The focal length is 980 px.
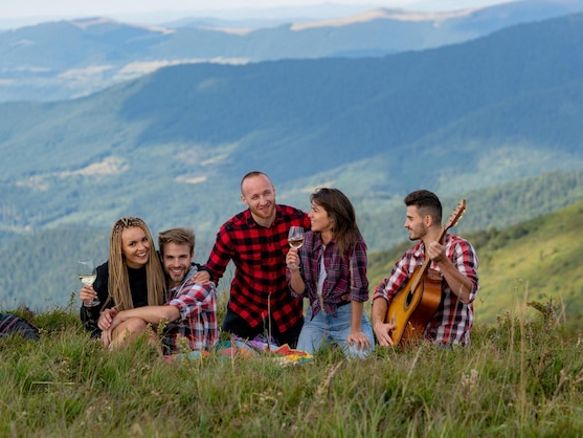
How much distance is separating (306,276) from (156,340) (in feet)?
5.87

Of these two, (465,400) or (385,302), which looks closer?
(465,400)

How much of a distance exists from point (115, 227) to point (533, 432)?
4144mm

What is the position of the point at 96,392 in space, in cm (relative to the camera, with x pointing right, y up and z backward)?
(-110, -98, -555)

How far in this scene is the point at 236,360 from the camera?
243 inches

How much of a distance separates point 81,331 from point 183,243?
1083 millimetres

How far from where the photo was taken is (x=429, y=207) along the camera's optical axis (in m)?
7.92

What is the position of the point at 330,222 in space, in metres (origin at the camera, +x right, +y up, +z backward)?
(0.32, -0.03, -8.24)

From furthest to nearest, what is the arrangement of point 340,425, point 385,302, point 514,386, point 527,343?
point 385,302, point 527,343, point 514,386, point 340,425

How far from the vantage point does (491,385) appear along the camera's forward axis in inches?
212

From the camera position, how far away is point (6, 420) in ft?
16.1

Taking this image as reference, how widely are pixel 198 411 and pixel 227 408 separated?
158 millimetres

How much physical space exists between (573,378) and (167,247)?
3.48 meters

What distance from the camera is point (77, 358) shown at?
6.17 meters

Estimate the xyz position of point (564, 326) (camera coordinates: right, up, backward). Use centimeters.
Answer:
(198, -78, -712)

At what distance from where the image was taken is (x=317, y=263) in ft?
27.8

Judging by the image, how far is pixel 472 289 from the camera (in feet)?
24.9

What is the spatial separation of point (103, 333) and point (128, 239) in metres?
0.80

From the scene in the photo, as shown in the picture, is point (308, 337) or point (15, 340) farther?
point (308, 337)

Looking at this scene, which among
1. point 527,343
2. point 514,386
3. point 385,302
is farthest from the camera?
point 385,302

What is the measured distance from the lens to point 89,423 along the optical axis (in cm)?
480

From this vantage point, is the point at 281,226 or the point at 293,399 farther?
the point at 281,226

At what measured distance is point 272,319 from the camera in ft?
30.7
